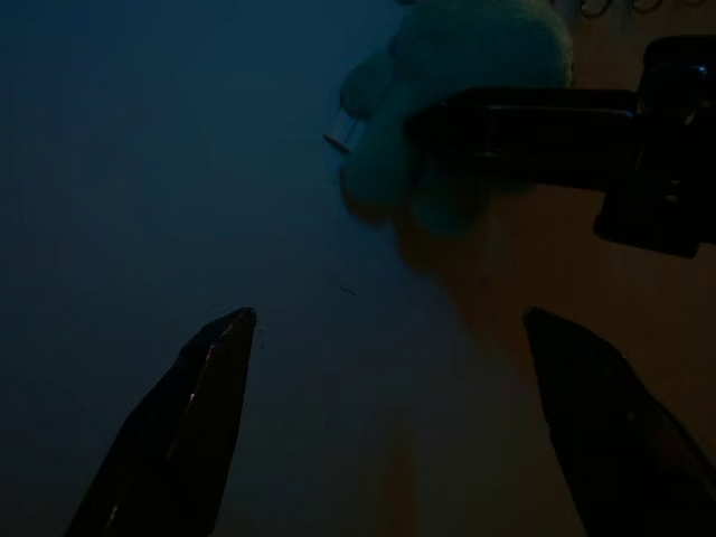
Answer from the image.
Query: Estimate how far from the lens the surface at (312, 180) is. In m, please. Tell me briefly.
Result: About 0.218 m.
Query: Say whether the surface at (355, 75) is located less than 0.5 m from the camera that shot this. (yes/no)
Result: Yes
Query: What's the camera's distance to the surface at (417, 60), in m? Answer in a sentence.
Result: The surface at (417, 60) sits about 0.177 m away.
